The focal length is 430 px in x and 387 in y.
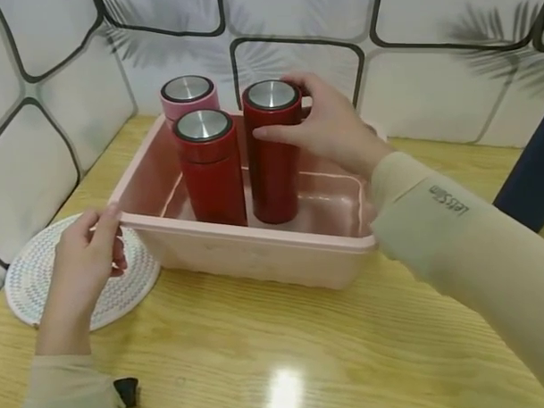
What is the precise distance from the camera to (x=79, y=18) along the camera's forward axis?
0.559 meters

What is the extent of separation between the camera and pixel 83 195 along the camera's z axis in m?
0.635

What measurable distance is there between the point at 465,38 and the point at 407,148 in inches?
7.92

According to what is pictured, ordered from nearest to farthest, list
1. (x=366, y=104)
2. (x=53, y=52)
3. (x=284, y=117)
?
(x=284, y=117), (x=53, y=52), (x=366, y=104)

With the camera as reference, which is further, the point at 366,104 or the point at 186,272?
the point at 366,104

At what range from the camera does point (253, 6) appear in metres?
0.551

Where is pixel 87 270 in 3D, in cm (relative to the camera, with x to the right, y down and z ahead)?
(-16.8, 6.7, 38.4)

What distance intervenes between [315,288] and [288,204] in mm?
126

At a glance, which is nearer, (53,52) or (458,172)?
(53,52)

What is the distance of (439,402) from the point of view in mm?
445

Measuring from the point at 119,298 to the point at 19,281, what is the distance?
0.135 metres

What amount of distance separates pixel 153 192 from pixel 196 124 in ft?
0.564

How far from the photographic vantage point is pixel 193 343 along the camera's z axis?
488 millimetres

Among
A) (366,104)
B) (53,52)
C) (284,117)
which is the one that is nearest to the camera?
(284,117)

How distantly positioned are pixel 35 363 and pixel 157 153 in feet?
0.937

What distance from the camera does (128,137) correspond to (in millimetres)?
725

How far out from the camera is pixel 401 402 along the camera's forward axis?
0.445 m

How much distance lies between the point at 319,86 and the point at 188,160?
0.154 m

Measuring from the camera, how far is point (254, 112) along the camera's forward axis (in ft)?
1.467

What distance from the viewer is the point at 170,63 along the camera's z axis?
2.136 feet

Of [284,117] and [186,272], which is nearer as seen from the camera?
[284,117]

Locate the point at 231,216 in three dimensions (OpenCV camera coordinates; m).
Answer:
(-0.050, 0.017, 0.518)

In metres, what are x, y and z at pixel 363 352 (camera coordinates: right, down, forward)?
(0.098, 0.176, 0.479)
